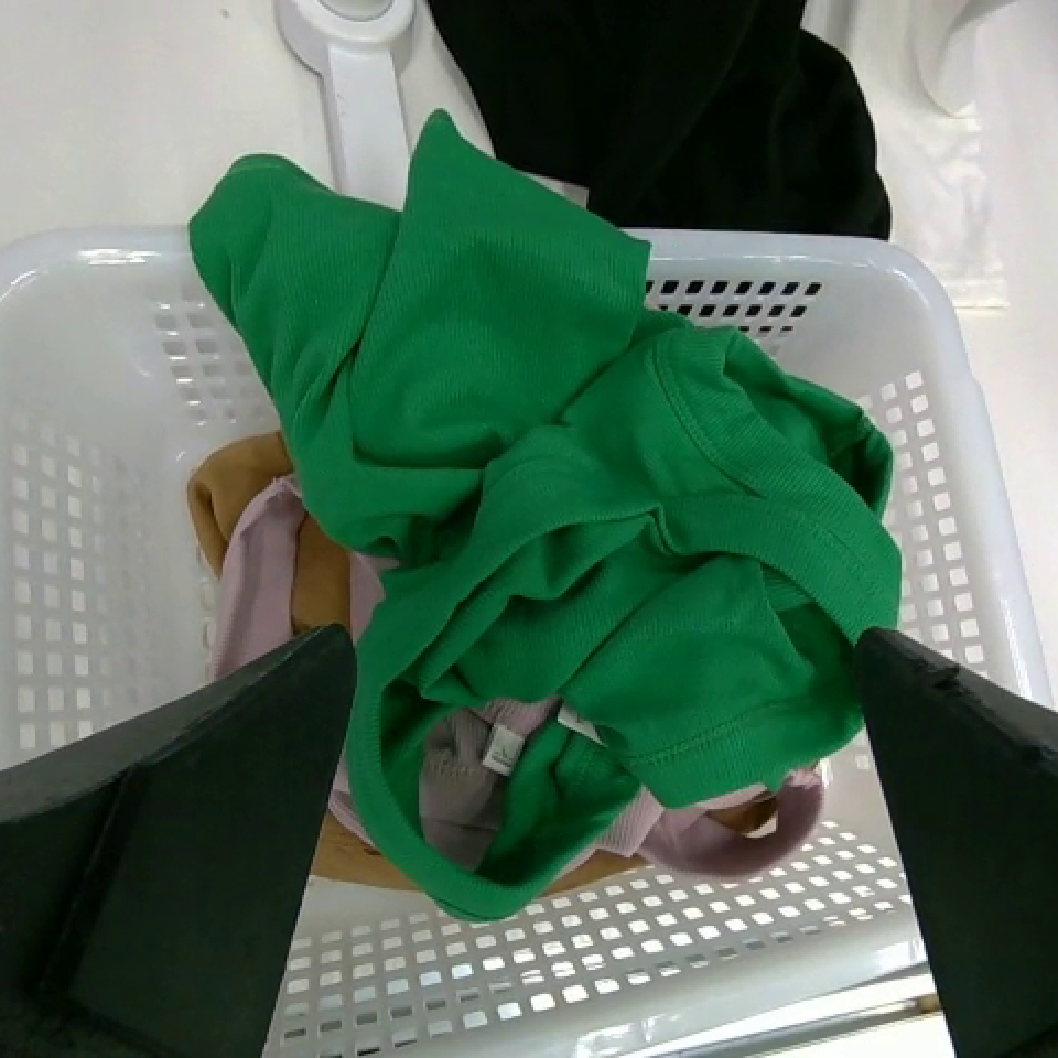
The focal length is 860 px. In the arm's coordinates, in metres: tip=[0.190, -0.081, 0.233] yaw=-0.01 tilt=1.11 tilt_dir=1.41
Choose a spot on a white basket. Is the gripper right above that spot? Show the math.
White basket: at (98, 373)
Going straight down, the gripper lands at: (501, 683)
Gap right in the image ≈ -0.135 m
Gap up in the image ≈ 0.103 m
Image right, in the arm's axes = (cos(yaw), sin(yaw)) = (cos(-0.01), sin(-0.01)) = (1.000, -0.010)
Image up, in the arm's axes = (-sin(yaw), cos(yaw)) = (0.010, 1.000)
Move = gap right * image right + gap up * image up = -0.135 * (1.000, -0.010) + 0.103 * (0.010, 1.000) = (-0.134, 0.104) m
Goal = tip + move = (0.190, -0.081) + (-0.134, 0.104) = (0.056, 0.023) m
Distance to move = sqrt((-0.134)^2 + 0.104^2) = 0.170 m
Lined up (within 0.02 m)? 0.170 >= 0.02, so no
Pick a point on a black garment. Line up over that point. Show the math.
Black garment: at (695, 111)
Going straight down, the gripper lands at: (501, 683)
Gap right in the image ≈ 0.069 m
Gap up in the image ≈ 0.225 m
Image right, in the arm's axes = (cos(yaw), sin(yaw)) = (cos(-0.01), sin(-0.01)) = (1.000, -0.010)
Image up, in the arm's axes = (-sin(yaw), cos(yaw)) = (0.010, 1.000)
Move = gap right * image right + gap up * image up = 0.069 * (1.000, -0.010) + 0.225 * (0.010, 1.000) = (0.071, 0.224) m
Goal = tip + move = (0.190, -0.081) + (0.071, 0.224) = (0.261, 0.143) m
Distance to move = sqrt(0.071^2 + 0.224^2) = 0.235 m
Lined up already (within 0.02 m)? 0.235 >= 0.02, so no
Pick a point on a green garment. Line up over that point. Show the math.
Green garment: at (627, 523)
Going straight down, the gripper lands at: (501, 683)
Gap right in the image ≈ 0.036 m
Gap up in the image ≈ 0.050 m
Image right, in the arm's axes = (cos(yaw), sin(yaw)) = (cos(-0.01), sin(-0.01)) = (1.000, -0.010)
Image up, in the arm's axes = (-sin(yaw), cos(yaw)) = (0.010, 1.000)
Move = gap right * image right + gap up * image up = 0.036 * (1.000, -0.010) + 0.050 * (0.010, 1.000) = (0.036, 0.050) m
Goal = tip + move = (0.190, -0.081) + (0.036, 0.050) = (0.226, -0.031) m
Distance to move = sqrt(0.036^2 + 0.050^2) = 0.062 m
Lined up already (within 0.02 m)? 0.062 >= 0.02, so no
